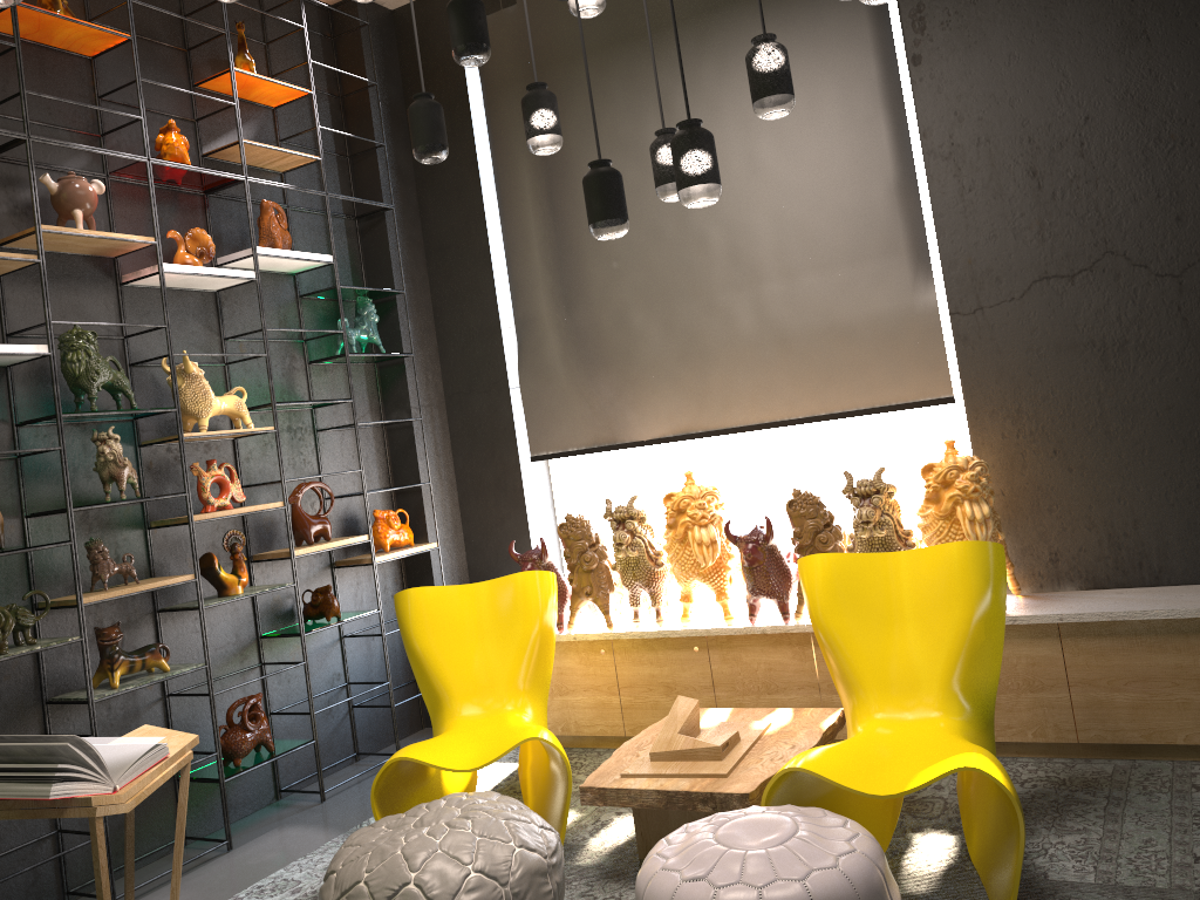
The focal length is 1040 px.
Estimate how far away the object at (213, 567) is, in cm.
433.7
